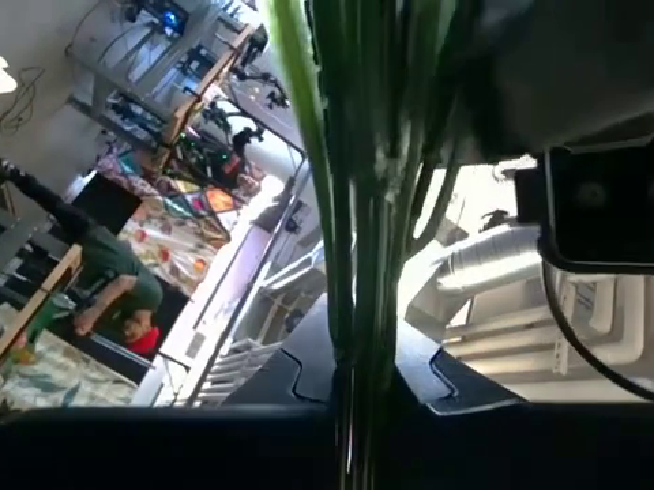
What's the distance to point (556, 173) from the camera position in centimeters?

13

What's the distance to point (19, 154) from the camera position in centimeters?

303

What's the distance to point (472, 300) from the camera position in centimeters?

286

What's the distance to point (292, 300) from the camera position in centimeters?

536

What's the distance to point (63, 267) from the camera position in centimeters?

246

What's the distance to point (71, 97) from the camera position in centimeters?

326

Guess how far point (235, 264) is from the lens. Report lengths in centimeters.

511

